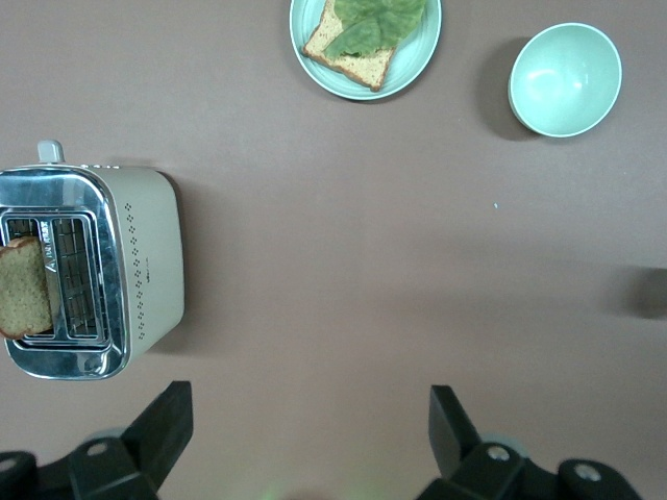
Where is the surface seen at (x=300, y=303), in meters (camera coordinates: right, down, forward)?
(-0.056, 0.076, 0.626)

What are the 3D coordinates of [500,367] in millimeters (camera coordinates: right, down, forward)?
(256, 176, 628)

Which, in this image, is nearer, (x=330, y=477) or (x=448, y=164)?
(x=448, y=164)

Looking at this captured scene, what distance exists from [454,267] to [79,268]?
496mm

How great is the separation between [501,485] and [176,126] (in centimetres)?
61.1

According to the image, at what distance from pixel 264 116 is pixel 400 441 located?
55.3 cm

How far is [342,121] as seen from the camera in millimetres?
573

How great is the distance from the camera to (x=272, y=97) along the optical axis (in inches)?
22.51

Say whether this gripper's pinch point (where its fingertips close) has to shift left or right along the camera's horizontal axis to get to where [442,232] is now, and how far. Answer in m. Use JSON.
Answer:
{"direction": "right", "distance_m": 0.166}

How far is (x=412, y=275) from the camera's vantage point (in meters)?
0.61

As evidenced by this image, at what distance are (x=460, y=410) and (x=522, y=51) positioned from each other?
0.51 meters

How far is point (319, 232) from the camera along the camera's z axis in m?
0.60

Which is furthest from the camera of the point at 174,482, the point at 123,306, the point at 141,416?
the point at 174,482

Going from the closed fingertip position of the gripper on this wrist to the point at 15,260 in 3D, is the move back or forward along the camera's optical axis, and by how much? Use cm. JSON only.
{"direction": "forward", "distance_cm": 26.7}

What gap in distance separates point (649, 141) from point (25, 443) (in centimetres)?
109.8

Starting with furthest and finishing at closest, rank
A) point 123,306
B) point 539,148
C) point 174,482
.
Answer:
1. point 174,482
2. point 539,148
3. point 123,306

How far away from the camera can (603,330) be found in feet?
2.00

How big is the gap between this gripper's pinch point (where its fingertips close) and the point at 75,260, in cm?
42.4

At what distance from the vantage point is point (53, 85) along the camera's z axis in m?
0.58

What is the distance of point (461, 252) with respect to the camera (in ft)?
1.97

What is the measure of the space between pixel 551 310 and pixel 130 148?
676mm

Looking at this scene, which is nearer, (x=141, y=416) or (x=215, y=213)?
(x=141, y=416)

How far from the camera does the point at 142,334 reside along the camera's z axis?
0.50 meters

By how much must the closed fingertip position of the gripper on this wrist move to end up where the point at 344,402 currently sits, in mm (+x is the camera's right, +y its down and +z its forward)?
(23, 178, 489)

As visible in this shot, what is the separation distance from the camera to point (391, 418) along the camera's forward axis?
2.144 feet

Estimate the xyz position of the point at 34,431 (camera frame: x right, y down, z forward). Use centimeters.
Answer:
(-52.1, 30.6, 69.2)

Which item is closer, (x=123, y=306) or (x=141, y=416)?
(x=141, y=416)
